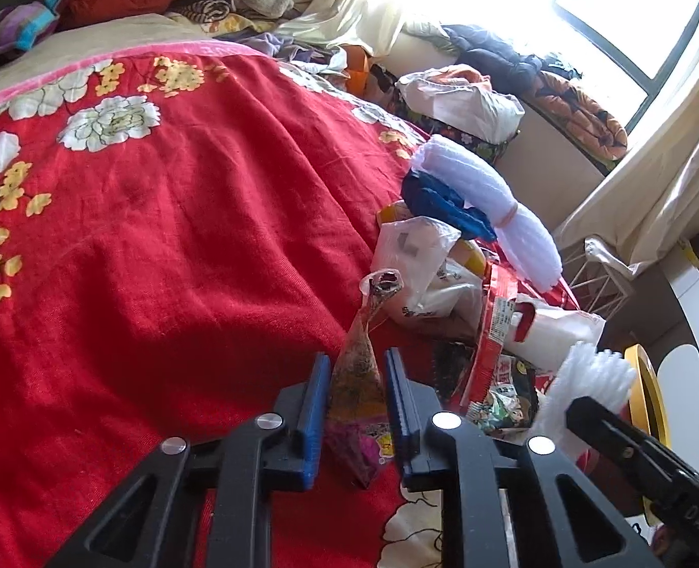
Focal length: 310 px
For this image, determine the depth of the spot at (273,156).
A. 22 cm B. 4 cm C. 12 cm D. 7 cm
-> A
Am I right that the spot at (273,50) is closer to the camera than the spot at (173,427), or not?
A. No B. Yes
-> A
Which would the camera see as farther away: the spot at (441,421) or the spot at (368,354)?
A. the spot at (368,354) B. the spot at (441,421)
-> A
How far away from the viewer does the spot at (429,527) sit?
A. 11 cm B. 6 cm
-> A
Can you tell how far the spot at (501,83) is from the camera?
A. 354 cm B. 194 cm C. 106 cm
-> C
